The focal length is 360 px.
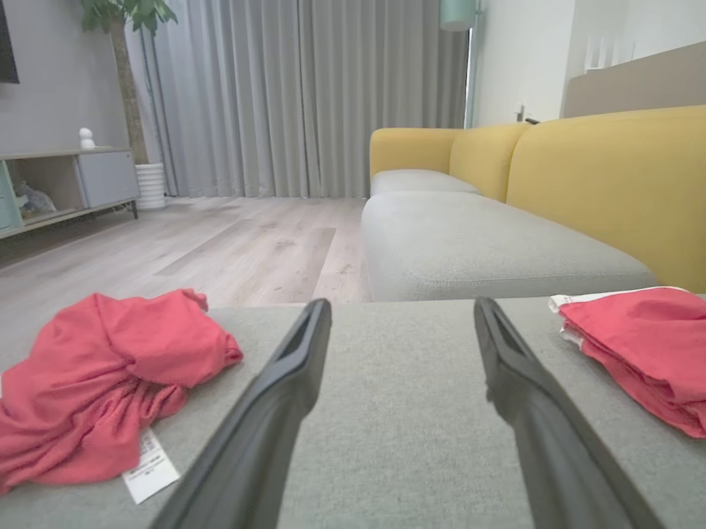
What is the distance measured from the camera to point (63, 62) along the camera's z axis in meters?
2.631

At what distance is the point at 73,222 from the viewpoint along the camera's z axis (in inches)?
108.59

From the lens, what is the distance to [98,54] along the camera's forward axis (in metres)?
2.952

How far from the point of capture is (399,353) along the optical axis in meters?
0.336

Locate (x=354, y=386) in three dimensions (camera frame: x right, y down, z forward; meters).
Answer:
(0.001, 0.101, 0.296)

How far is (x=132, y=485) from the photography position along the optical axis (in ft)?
0.735

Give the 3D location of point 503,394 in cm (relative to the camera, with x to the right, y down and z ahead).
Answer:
(3.5, 3.0, 7.8)

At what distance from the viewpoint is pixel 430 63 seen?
11.314 ft

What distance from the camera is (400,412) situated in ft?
0.856

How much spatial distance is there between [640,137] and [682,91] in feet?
1.456

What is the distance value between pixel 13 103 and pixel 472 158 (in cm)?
271.8

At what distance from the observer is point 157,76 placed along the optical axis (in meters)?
3.597

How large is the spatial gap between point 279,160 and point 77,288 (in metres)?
2.515

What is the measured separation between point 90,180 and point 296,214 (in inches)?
51.24

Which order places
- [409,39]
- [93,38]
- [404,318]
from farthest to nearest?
[409,39]
[93,38]
[404,318]

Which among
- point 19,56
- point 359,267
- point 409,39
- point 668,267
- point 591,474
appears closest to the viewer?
point 591,474

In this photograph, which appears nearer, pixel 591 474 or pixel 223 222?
pixel 591 474

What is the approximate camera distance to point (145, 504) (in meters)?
0.212

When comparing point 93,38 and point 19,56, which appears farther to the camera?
point 93,38

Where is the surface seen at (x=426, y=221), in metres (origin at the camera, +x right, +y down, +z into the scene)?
(0.204, -0.118, 0.973)

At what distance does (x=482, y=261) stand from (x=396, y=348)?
415 mm

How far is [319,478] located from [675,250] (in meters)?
0.855
